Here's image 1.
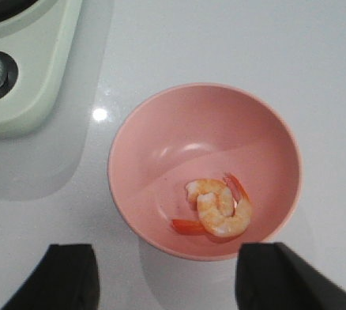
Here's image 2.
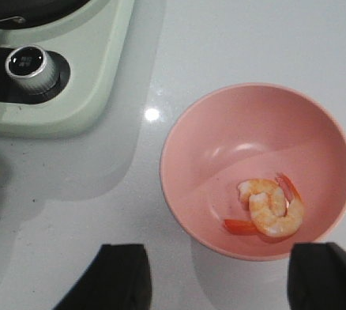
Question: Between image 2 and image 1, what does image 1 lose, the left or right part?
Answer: left

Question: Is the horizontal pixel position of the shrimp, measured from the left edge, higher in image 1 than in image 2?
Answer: no

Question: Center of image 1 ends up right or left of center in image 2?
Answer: right

